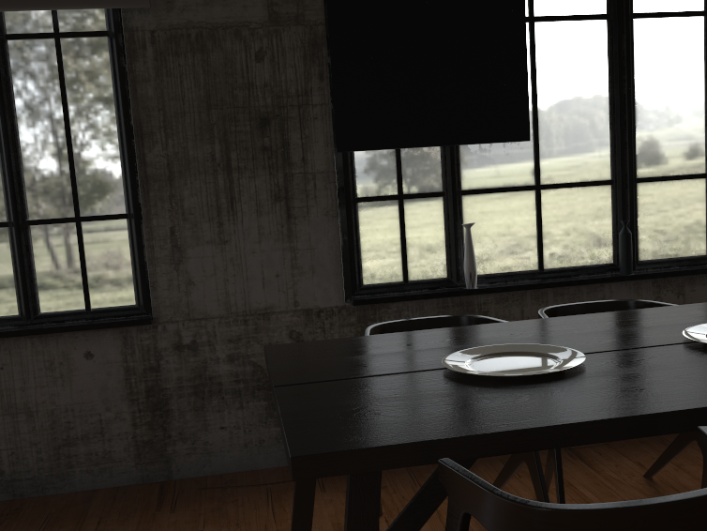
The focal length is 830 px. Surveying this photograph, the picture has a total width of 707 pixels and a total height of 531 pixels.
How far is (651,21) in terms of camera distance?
209 inches

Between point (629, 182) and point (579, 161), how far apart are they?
361 millimetres

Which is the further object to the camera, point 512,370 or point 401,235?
point 401,235

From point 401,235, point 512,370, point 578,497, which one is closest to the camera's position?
point 512,370

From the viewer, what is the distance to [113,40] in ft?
15.8

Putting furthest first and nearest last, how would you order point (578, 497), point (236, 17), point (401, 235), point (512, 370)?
point (401, 235)
point (236, 17)
point (578, 497)
point (512, 370)

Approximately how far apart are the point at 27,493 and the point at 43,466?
7.1 inches

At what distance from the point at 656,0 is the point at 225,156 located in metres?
2.90

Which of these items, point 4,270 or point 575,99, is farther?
point 575,99

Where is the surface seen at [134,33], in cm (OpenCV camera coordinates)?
(-123, -130, 475)

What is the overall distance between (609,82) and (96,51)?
3.14 metres

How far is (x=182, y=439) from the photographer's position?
16.4 ft

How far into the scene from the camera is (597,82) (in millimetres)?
5283

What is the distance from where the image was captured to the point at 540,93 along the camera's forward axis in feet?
17.2

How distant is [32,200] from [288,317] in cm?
161

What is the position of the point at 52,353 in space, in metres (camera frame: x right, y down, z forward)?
(-1.73, 0.51, 4.84)

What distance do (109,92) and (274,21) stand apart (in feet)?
3.39

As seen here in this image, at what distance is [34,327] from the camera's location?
15.7ft

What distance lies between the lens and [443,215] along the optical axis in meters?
5.21

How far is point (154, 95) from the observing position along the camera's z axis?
4.79 m

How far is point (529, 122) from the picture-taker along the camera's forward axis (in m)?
5.16

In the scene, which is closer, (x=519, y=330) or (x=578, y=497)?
(x=519, y=330)

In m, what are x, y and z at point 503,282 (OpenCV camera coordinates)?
(0.95, 0.11, 5.27)
